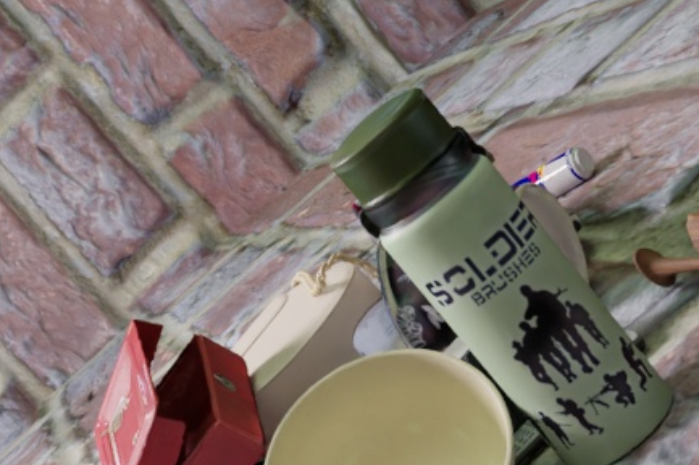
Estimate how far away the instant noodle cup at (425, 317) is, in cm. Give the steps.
Edges: (387, 308), (576, 224)
Real size ≈ 15.3 cm
Size in pixels = √((576 − 387)² + (308 − 224)²) = 207 px
Focal length ≈ 1480 px
Depth = focal length × real size / size in pixels = 1480 × 15.3 / 207 = 109.4 cm
